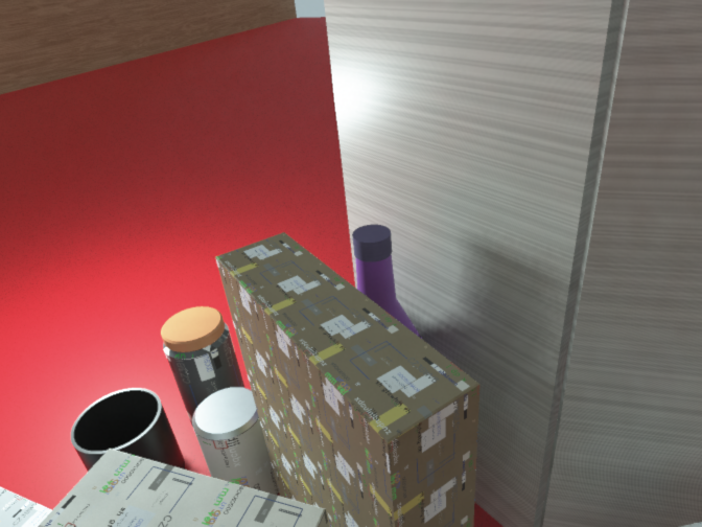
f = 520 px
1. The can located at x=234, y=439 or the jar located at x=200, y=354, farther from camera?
jar
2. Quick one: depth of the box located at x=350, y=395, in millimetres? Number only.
242
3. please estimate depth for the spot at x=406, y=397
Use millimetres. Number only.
237
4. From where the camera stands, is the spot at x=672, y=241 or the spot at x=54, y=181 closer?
spot at x=672, y=241
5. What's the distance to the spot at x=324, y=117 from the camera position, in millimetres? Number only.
1806
